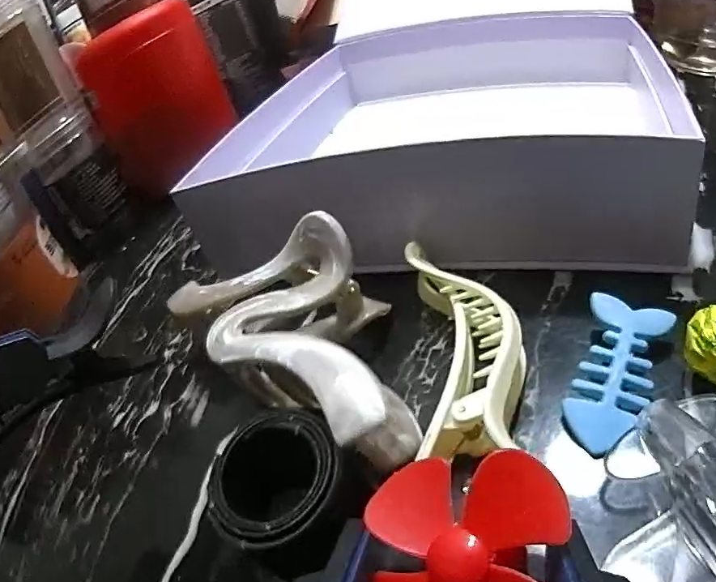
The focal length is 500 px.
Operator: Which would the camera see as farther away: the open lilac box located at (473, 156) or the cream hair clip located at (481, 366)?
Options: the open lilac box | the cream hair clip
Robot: the open lilac box
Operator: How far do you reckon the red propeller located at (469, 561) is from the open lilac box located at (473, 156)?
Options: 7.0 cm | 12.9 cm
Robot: 12.9 cm
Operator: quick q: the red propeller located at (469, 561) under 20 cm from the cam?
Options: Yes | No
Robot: Yes
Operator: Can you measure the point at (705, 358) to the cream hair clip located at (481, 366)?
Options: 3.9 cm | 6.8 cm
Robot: 6.8 cm
